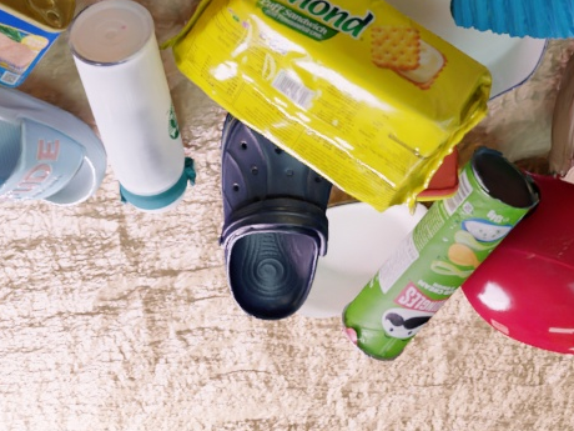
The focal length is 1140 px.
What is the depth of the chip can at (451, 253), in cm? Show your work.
Edges: (515, 167), (355, 343)
Physical span across the view ≈ 21.8 cm
Apparent span = √((515 − 355)² + (343 − 167)²) = 238 px
Depth = focal length × physical span / apparent span = 1140 × 21.8 / 238 = 104.4 cm
